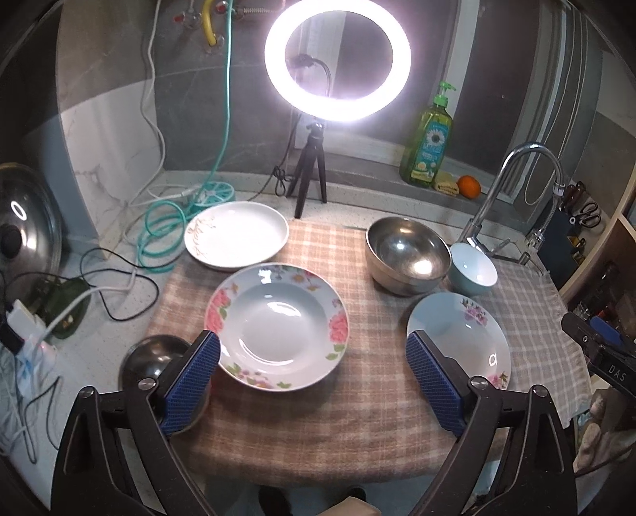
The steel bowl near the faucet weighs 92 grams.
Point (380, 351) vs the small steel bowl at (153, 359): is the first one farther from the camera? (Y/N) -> Y
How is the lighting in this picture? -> bright ring light, darker edges
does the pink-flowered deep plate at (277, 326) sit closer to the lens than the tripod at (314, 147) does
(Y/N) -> Y
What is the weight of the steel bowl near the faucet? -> 92 grams
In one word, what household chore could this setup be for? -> dishwashing
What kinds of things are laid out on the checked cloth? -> plates and bowls
